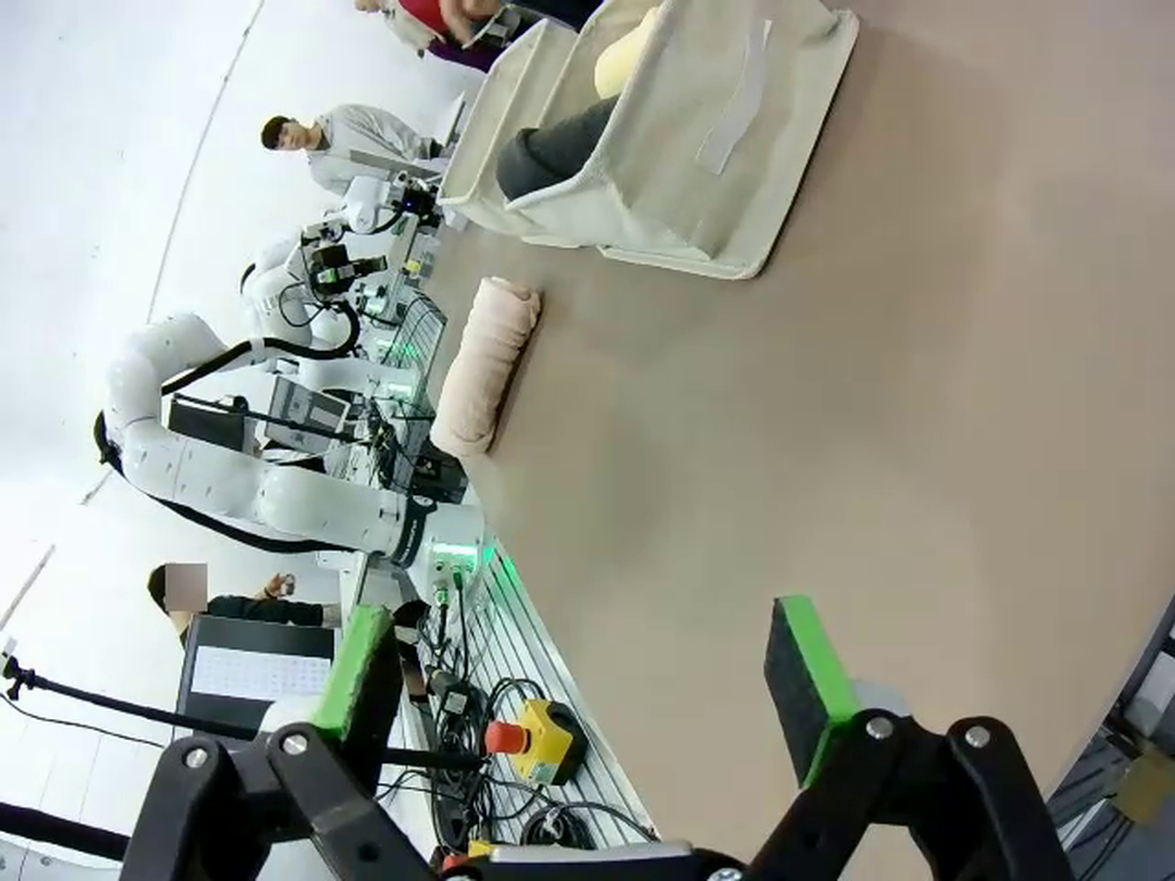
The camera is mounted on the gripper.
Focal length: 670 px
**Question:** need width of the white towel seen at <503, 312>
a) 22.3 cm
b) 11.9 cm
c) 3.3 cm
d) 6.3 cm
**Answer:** d) 6.3 cm

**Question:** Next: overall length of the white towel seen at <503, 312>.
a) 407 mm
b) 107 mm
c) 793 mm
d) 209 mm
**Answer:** d) 209 mm

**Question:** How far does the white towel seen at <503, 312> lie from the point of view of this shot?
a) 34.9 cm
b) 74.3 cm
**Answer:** b) 74.3 cm

